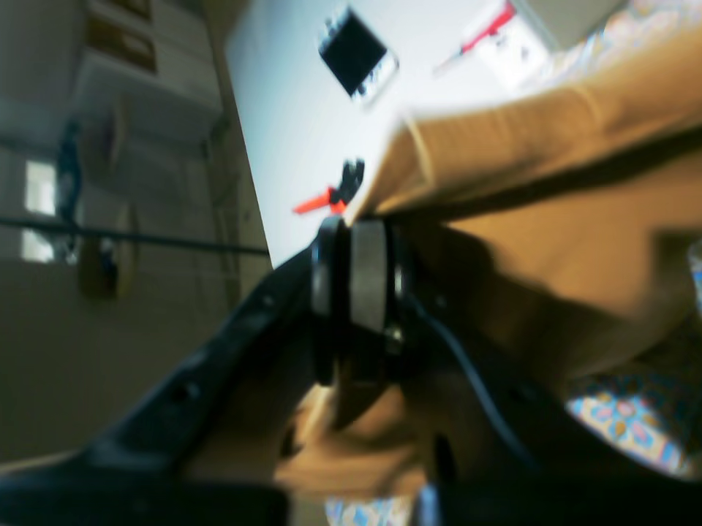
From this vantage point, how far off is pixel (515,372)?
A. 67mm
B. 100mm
A. 67mm
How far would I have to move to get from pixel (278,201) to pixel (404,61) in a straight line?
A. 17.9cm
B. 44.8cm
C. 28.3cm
B. 44.8cm
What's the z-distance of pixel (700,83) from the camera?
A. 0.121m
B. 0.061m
A. 0.121m
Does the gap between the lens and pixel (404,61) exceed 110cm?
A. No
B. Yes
A. No
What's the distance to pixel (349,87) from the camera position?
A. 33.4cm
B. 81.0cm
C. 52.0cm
B. 81.0cm
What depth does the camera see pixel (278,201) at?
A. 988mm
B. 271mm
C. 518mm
A. 988mm
